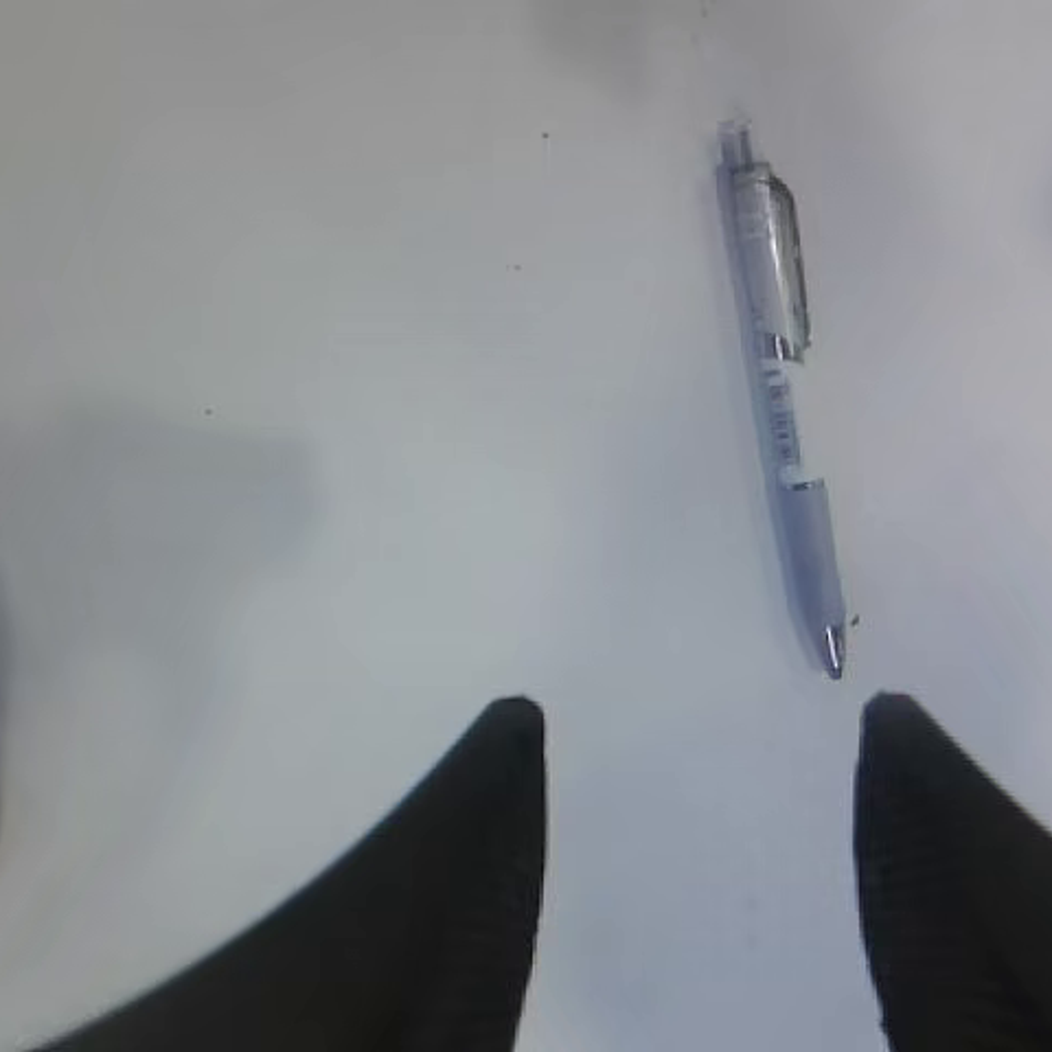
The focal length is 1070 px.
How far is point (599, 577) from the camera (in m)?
0.289
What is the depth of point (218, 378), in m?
0.270
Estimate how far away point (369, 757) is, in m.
0.284
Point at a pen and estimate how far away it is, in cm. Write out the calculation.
Position in the image: (761, 202)
Edge pixels: (751, 137), (832, 675)
Apparent span = sqrt((832 - 751)^2 + (675 - 137)^2) = 544 px
Real span ≈ 14.6 cm
Distance from the camera = focal length * real span / apparent span = 1070 * 14.6 / 544 = 28.7 cm
